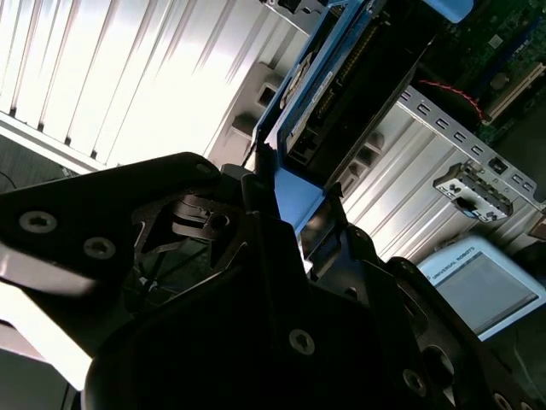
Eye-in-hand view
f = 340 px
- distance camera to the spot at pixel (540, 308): 58.2 centimeters
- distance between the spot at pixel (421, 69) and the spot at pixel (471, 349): 25.1 centimeters
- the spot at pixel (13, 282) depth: 6.3 centimeters
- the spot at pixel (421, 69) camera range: 28.1 centimeters
